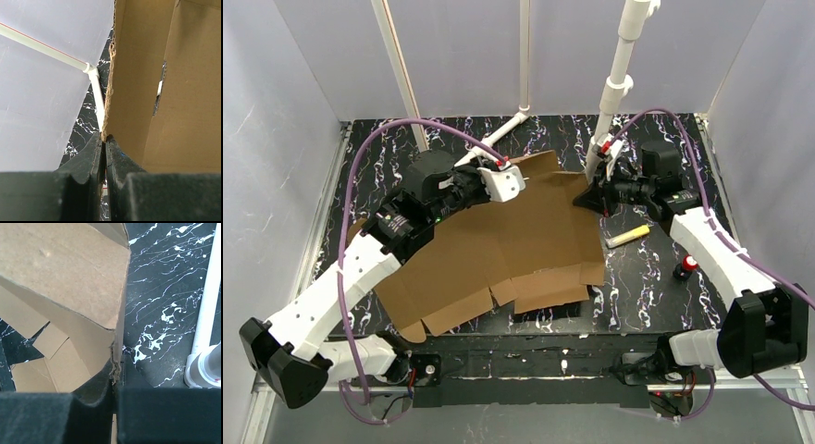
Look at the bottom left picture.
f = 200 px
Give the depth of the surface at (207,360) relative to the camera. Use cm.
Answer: I'd estimate 14.1 cm.
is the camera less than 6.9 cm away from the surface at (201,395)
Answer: Yep
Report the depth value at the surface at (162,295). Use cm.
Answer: Roughly 37.1 cm from the viewpoint.
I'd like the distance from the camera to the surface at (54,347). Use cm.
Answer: I'd estimate 40.0 cm.
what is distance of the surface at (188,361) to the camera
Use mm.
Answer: It's roughly 304 mm from the lens.
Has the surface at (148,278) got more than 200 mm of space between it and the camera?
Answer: Yep
